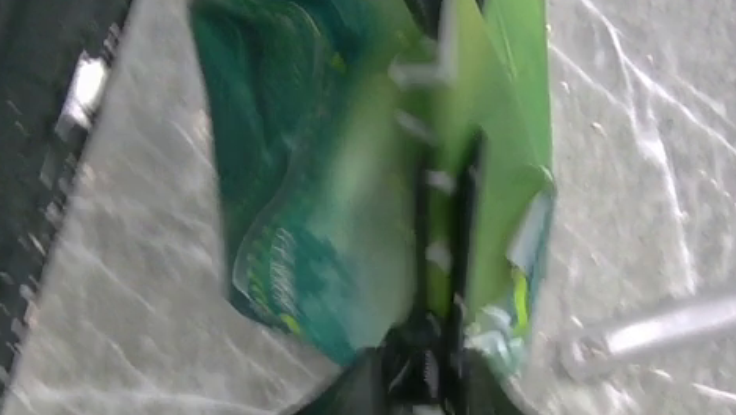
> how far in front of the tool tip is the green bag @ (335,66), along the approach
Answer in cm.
The green bag @ (335,66): 6.9 cm.
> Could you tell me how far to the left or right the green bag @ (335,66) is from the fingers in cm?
Something like 2.4 cm left.
